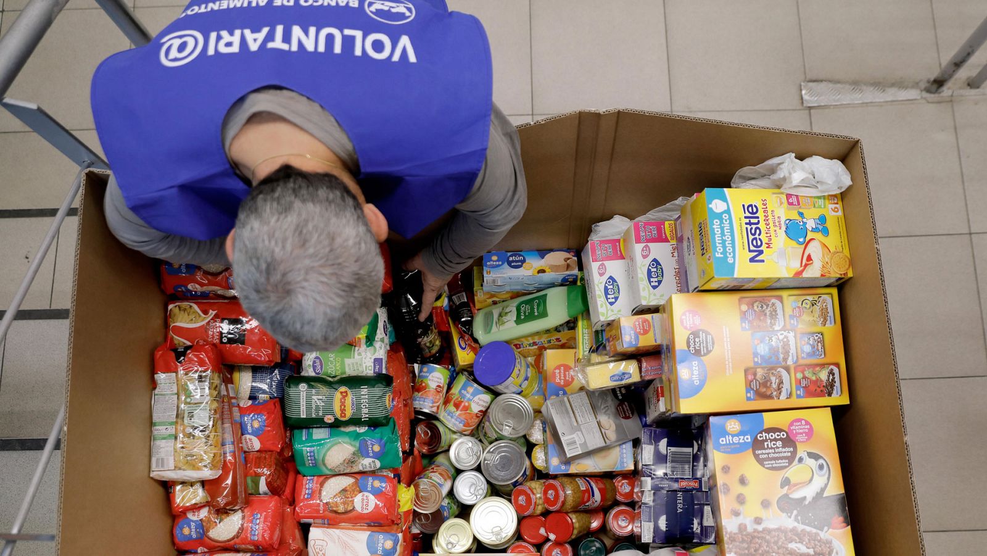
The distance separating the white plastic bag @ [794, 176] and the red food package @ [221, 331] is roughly 0.9 m.
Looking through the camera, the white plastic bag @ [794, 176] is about 1.3 m away.
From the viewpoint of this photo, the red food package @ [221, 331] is 1.3 m away.
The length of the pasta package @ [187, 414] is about 0.2 m.
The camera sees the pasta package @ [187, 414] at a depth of 1.3 m.
